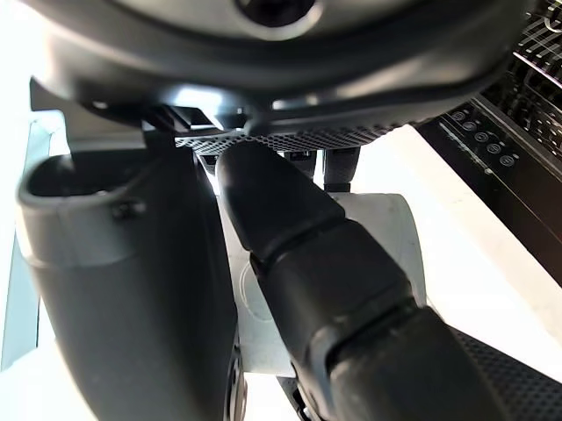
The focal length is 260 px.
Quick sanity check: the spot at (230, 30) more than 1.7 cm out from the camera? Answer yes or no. yes
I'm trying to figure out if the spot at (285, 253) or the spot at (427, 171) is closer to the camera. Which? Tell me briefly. The spot at (285, 253) is nearer.
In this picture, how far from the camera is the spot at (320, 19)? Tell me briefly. It's about 4.0 cm away.
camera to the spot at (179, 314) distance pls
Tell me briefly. Estimated at 5.3 cm.
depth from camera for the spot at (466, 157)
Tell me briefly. Estimated at 38.8 cm.
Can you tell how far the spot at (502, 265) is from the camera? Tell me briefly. Close to 29.5 cm.
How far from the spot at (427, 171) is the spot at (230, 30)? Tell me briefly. Roughly 38.0 cm.
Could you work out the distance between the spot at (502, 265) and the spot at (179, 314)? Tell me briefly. 35.9 cm
